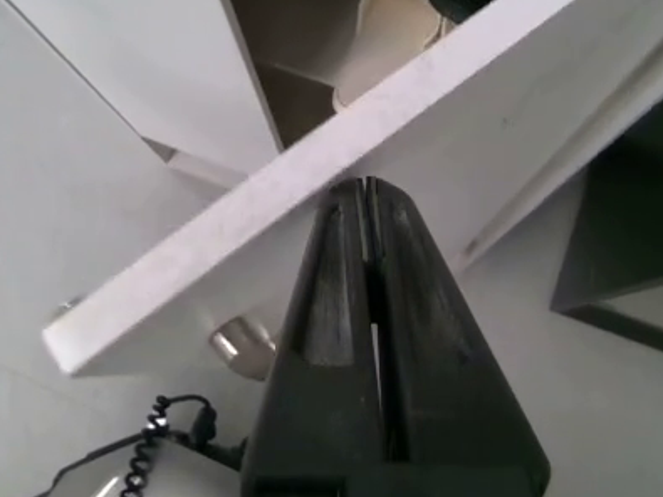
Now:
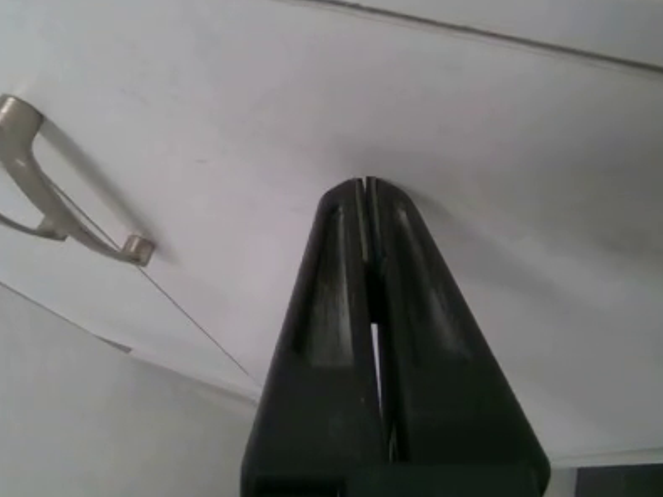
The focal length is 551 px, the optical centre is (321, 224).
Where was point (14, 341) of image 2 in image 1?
[65, 147]
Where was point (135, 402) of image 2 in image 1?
[174, 202]
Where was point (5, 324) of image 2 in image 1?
[57, 132]
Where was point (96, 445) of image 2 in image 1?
[140, 237]
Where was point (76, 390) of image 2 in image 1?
[122, 191]
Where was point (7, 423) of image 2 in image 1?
[63, 215]
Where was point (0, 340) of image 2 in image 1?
[53, 145]
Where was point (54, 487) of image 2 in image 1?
[105, 269]
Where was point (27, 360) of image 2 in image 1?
[78, 163]
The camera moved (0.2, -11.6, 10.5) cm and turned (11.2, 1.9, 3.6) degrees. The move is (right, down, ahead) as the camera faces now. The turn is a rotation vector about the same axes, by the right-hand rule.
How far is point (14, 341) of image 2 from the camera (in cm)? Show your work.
Match in image 1: (65, 147)
Lens distortion: small
Without the rotation = (65, 147) rotated by (-11.2, -1.9, -3.6) degrees = (43, 272)
Disparity in y = 272 - 341 = -69 px
Pixels from centre = 272 - 224 = 48 px
Depth = (focal length * move down - pixels from centre * move ahead) / disparity = (551 * (-11.6) - 48 * 10.5) / (-69) = (-6391.6 - 504) / (-69) = -6895.6 / (-69) = 99.9 cm
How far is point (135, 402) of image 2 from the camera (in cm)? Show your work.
Match in image 1: (174, 202)
Lens distortion: small
Without the rotation = (174, 202) rotated by (-11.2, -1.9, -3.6) degrees = (154, 321)
Disparity in y = 321 - 402 = -81 px
Pixels from centre = 321 - 224 = 97 px
Depth = (focal length * move down - pixels from centre * move ahead) / disparity = (551 * (-11.6) - 97 * 10.5) / (-81) = (-6391.6 - 1018.5) / (-81) = -7410.1 / (-81) = 91.5 cm
